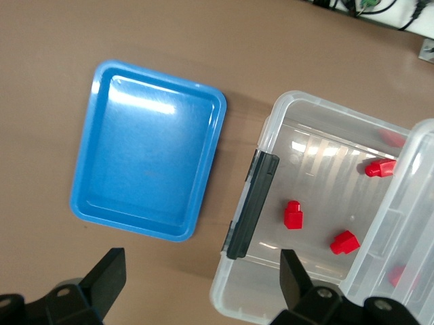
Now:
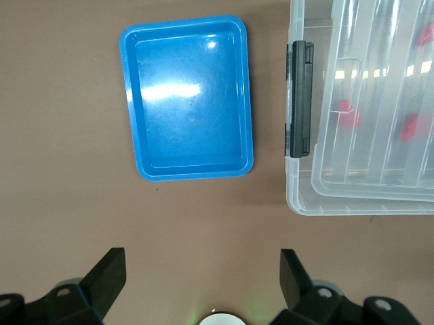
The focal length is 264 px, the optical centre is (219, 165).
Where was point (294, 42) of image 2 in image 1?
[262, 152]
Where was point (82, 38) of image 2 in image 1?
[58, 49]
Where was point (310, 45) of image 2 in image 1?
[276, 158]
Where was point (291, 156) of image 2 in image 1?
[227, 254]
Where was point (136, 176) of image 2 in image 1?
[66, 207]
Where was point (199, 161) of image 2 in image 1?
[139, 213]
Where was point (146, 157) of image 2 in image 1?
[84, 192]
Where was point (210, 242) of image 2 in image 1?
[123, 297]
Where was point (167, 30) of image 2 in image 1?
[150, 78]
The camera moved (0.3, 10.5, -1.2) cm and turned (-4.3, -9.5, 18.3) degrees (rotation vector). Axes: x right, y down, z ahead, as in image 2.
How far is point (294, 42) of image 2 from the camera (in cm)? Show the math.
Match in image 1: (262, 152)
Lens distortion: small
Corrected for the turn = (262, 152) rotated by (4.3, 9.5, -18.3) degrees = (299, 111)
Disparity in y = 111 − 42 = 69 px
Pixels from centre = 111 − 165 = -54 px
Depth = (focal length × move down − pixels from centre × move ahead) ÷ disparity = (264 × 10.5 − (-54) × (-1.2)) ÷ 69 = (2772 − 64.8) ÷ 69 = 2707.2 ÷ 69 = 39.2 cm
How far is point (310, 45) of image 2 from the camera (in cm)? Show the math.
Match in image 1: (276, 158)
Lens distortion: small
Corrected for the turn = (276, 158) rotated by (4.3, 9.5, -18.3) degrees = (315, 112)
Disparity in y = 112 − 45 = 67 px
Pixels from centre = 112 − 165 = -53 px
Depth = (focal length × move down − pixels from centre × move ahead) ÷ disparity = (264 × 10.5 − (-53) × (-1.2)) ÷ 67 = (2772 − 63.6) ÷ 67 = 2708.4 ÷ 67 = 40.4 cm
